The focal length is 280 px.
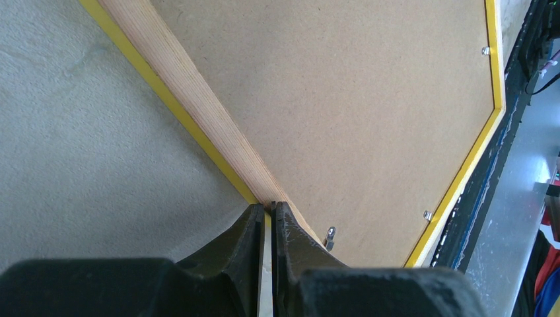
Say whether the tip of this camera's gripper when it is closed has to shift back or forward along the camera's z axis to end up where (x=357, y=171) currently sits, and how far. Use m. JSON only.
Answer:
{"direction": "forward", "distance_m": 0.057}

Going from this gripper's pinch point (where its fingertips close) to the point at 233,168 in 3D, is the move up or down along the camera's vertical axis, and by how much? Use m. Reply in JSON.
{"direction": "up", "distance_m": 0.021}

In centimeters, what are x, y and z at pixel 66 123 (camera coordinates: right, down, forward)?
(-7.9, -1.4, 10.2)

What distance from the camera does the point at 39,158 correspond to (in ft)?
0.33

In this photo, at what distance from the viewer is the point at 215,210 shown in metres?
0.15

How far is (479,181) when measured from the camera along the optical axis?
1.290ft

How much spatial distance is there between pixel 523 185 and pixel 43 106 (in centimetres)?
72.1

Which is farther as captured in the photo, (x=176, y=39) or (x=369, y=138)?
(x=369, y=138)

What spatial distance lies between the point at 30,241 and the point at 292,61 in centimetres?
13.8

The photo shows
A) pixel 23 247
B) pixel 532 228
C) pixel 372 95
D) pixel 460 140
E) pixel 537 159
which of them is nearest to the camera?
pixel 23 247

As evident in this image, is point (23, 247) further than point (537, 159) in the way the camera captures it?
No

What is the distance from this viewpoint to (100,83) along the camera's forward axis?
106 mm

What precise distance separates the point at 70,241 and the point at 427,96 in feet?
0.88

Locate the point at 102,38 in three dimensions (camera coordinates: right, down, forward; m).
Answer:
(-0.067, -0.045, 0.103)

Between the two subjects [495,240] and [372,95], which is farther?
[495,240]

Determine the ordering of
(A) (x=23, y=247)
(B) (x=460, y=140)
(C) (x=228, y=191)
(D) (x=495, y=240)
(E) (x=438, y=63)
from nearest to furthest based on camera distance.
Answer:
(A) (x=23, y=247), (C) (x=228, y=191), (E) (x=438, y=63), (B) (x=460, y=140), (D) (x=495, y=240)

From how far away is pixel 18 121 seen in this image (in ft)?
0.31

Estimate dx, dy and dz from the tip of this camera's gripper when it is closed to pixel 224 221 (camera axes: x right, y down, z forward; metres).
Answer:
(-0.024, 0.007, 0.003)

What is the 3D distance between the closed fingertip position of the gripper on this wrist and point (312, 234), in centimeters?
4.9

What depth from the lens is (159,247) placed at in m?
0.13

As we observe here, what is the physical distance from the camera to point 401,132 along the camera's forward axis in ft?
0.76

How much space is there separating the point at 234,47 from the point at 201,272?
0.10 meters

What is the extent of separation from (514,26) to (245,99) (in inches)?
17.34

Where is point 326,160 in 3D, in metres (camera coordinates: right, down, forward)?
(0.027, -0.001, 0.183)

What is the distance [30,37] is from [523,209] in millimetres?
779

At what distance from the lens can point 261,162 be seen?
141 mm

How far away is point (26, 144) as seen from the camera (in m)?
0.10
